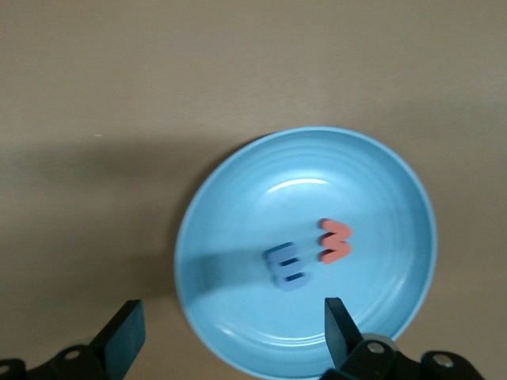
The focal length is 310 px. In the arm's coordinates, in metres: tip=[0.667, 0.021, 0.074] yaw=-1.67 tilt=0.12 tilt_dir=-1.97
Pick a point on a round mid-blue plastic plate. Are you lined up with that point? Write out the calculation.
Round mid-blue plastic plate: at (296, 177)
Going straight down, the gripper lands at: (229, 255)
Error right in the picture ≈ 0.052 m
Error up in the picture ≈ 0.058 m
Picture right, in the arm's axes = (cos(yaw), sin(yaw)) = (cos(-1.67), sin(-1.67)) = (-0.099, -0.995)
Picture up, in the arm's axes = (-sin(yaw), cos(yaw)) = (0.995, -0.099)
Move = error right × picture right + error up × picture up = 0.052 × (-0.099, -0.995) + 0.058 × (0.995, -0.099) = (0.053, -0.057) m
Goal = tip + move = (0.667, 0.021) + (0.053, -0.057) = (0.720, -0.036) m
Length of the move = √(0.053² + (-0.057)²) = 0.078 m
Lined up (within 0.02 m)? 0.078 ≥ 0.02, so no
